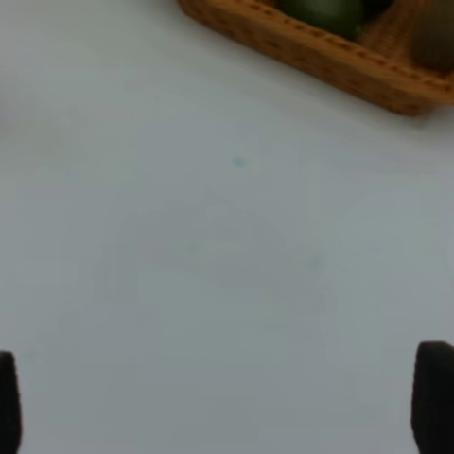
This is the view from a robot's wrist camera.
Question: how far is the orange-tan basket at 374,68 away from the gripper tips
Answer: 13.9in.

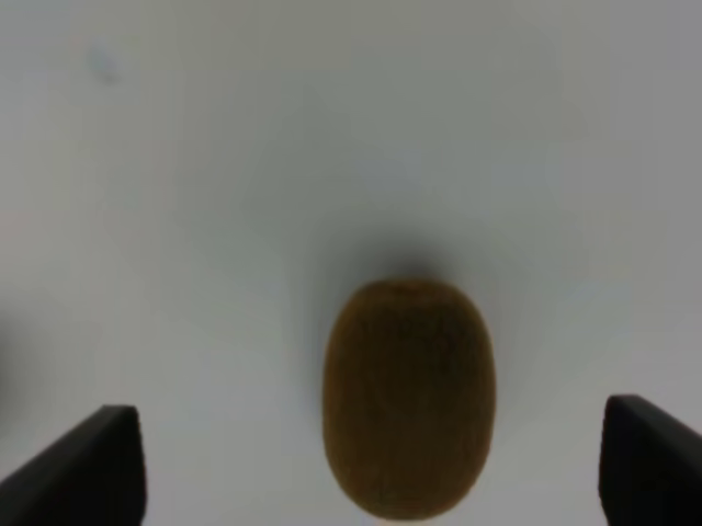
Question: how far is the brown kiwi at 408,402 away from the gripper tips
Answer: 3.4in.

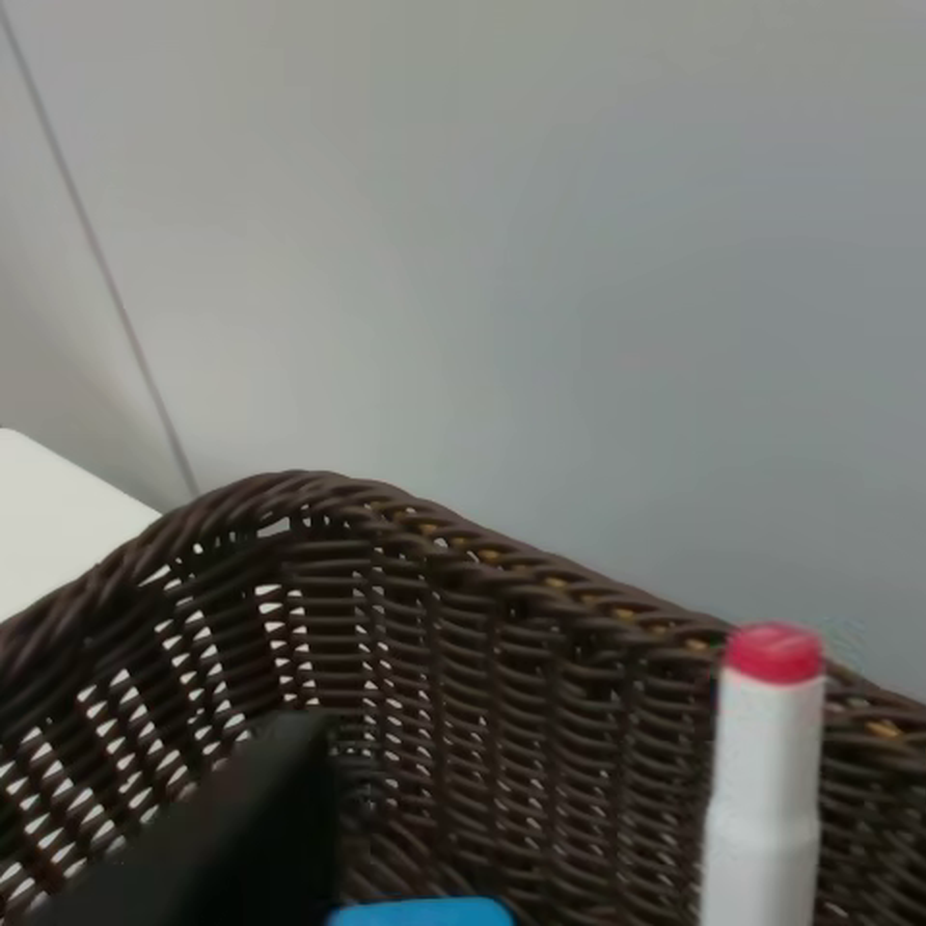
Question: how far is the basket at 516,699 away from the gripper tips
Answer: 8.4in.

